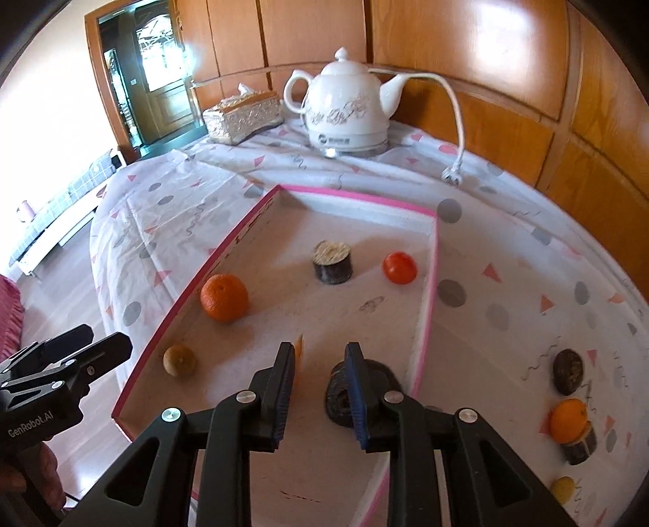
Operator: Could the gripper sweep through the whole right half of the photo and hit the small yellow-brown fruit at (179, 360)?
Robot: no
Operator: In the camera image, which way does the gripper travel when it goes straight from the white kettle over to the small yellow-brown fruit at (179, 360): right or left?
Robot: left
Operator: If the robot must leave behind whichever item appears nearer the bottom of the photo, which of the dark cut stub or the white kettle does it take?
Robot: the white kettle
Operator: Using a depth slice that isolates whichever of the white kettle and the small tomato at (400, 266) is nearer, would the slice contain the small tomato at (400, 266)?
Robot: yes
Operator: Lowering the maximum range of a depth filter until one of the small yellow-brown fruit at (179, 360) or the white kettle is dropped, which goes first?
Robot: the white kettle
